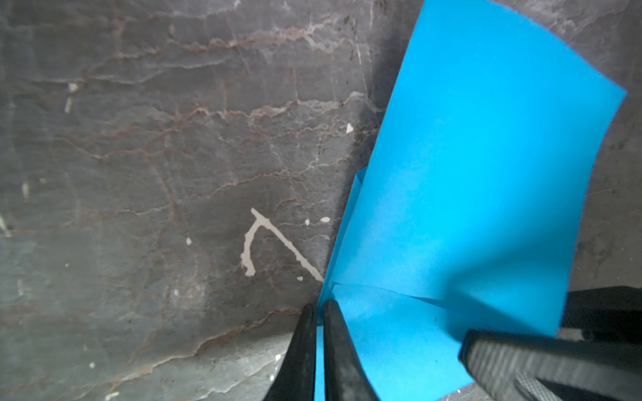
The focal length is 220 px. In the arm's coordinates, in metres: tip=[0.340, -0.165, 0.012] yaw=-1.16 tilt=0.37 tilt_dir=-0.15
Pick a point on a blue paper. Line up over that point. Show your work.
Blue paper: at (420, 208)
Going straight down, the gripper lands at: (318, 319)
Gap right in the image ≈ 0.041 m
Gap up in the image ≈ 0.044 m
Image right, in the arm's axes = (cos(yaw), sin(yaw)) = (cos(-1.16), sin(-1.16)) = (0.399, -0.917)
Image up, in the arm's axes = (-sin(yaw), cos(yaw)) = (0.917, 0.399)
Move = gap right × image right + gap up × image up = 0.041 × (0.399, -0.917) + 0.044 × (0.917, 0.399) = (0.057, -0.020) m
Goal = tip + move = (0.340, -0.165) + (0.057, -0.020) = (0.397, -0.185) m
Length of the move = √(0.057² + (-0.020)²) = 0.060 m
Lined up before the move (within 0.02 m)? 0.060 ≥ 0.02, so no
